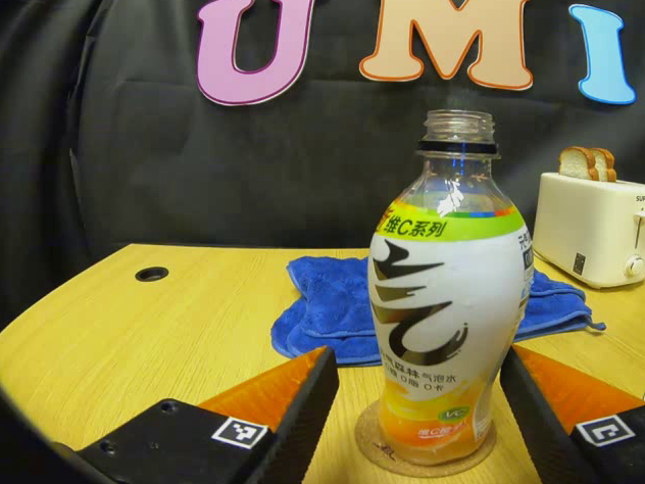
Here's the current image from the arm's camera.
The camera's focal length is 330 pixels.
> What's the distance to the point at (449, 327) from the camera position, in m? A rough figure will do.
Approximately 0.09 metres.
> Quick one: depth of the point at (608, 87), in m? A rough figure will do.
Approximately 0.43 metres.
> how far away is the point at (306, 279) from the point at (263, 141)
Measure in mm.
Approximately 355 millimetres.
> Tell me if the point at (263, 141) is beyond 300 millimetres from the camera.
Yes.
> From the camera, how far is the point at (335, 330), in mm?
Approximately 280 millimetres.
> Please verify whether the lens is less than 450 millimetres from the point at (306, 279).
Yes.
